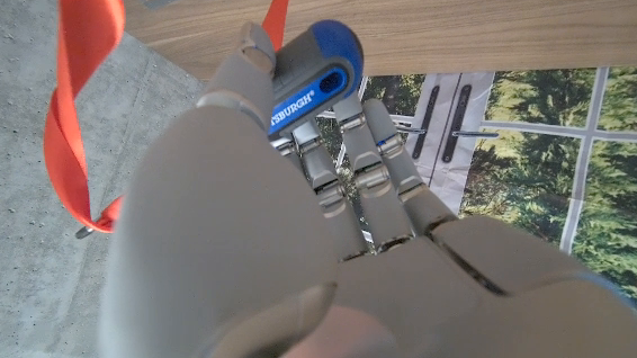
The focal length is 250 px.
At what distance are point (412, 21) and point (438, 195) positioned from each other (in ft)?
0.749

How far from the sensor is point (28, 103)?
558 millimetres

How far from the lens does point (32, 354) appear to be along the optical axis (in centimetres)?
61.5

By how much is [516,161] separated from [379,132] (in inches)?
12.40

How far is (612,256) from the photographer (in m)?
0.273

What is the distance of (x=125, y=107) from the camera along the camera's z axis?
0.699 metres

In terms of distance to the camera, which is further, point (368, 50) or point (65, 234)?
point (65, 234)

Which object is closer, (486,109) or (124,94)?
(486,109)

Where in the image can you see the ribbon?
(65, 150)

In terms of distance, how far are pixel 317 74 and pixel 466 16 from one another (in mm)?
316

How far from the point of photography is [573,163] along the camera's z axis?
1.031ft

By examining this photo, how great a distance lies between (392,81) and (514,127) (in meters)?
0.212

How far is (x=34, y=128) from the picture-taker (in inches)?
22.39

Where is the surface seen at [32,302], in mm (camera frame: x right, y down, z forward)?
(-702, 278, 601)

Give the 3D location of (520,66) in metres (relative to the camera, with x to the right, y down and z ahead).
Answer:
(0.291, -0.147, 0.368)

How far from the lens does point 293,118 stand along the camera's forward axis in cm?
12.2

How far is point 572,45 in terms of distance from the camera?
31.2 cm

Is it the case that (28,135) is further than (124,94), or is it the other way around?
(124,94)

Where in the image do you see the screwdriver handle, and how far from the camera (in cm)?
(315, 64), 10.9 cm
